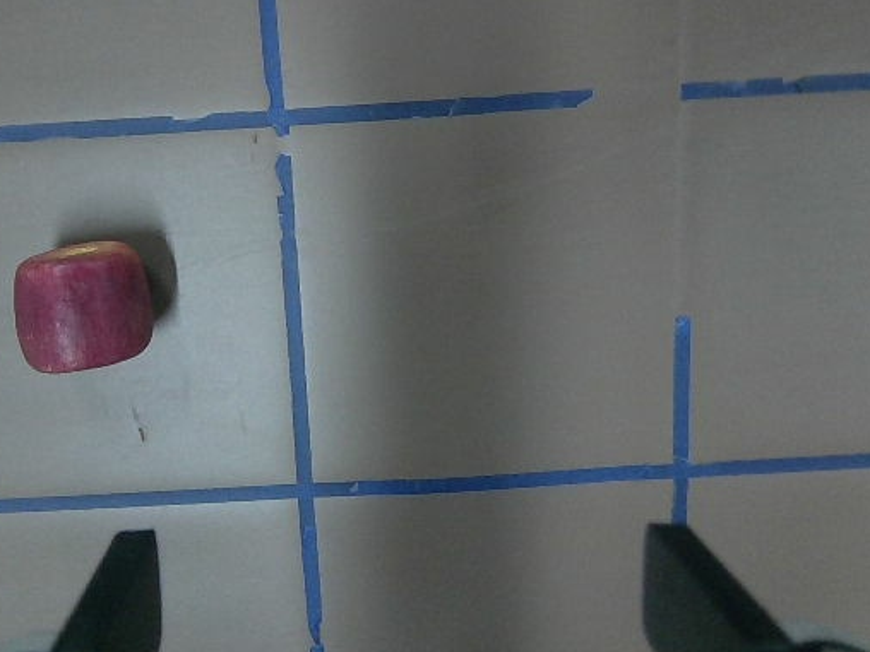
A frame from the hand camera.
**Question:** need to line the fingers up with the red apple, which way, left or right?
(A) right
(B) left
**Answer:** B

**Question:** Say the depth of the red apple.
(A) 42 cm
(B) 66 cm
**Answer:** A

